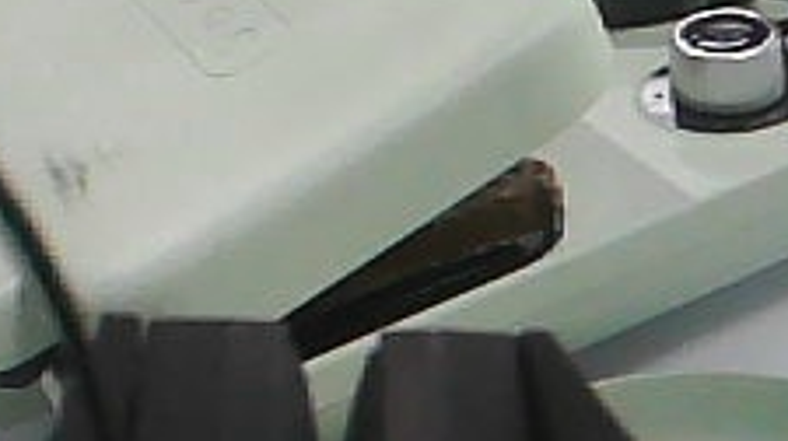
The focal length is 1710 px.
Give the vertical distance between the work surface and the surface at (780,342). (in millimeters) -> 0 millimeters
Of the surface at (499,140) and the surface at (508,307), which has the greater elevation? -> the surface at (499,140)
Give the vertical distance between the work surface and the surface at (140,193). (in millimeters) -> 105 millimeters
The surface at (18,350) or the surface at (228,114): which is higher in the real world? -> the surface at (228,114)
